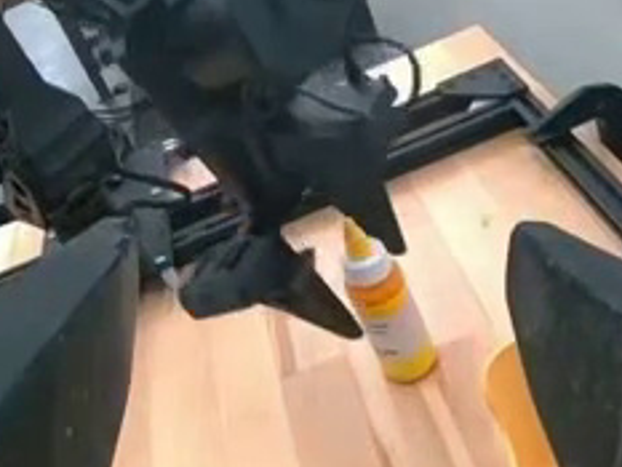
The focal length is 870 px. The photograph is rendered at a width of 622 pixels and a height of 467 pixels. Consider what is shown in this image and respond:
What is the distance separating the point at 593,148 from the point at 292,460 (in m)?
0.32

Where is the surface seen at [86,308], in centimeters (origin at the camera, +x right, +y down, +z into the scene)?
(-2.2, 0.7, 8.4)

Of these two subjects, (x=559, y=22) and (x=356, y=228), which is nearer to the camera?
(x=356, y=228)

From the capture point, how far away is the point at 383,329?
0.54 metres

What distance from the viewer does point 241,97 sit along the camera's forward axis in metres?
0.44

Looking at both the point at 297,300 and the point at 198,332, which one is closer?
the point at 297,300

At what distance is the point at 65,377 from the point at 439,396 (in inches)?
19.00

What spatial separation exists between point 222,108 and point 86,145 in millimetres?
273

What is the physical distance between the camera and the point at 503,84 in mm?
752

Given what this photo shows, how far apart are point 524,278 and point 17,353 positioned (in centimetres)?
6.0

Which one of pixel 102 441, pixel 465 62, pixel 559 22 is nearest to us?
pixel 102 441

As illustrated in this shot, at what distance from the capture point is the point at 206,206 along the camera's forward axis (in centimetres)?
76.6

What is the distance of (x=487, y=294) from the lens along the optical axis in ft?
1.96

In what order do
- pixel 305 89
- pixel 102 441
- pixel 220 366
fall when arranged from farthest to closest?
pixel 220 366
pixel 305 89
pixel 102 441

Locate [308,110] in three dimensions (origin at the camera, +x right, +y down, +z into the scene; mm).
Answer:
(-2, -62, 435)

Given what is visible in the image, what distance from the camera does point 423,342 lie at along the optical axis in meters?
0.56

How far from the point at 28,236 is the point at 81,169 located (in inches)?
8.20

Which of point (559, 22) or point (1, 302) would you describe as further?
point (559, 22)

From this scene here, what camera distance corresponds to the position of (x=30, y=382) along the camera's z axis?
2.77 inches

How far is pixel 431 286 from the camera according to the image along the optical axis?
2.034 ft

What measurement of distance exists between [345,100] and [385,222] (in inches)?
4.47

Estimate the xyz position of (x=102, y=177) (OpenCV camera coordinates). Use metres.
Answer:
(-0.176, -0.047, 0.717)

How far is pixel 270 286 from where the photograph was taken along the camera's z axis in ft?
1.47
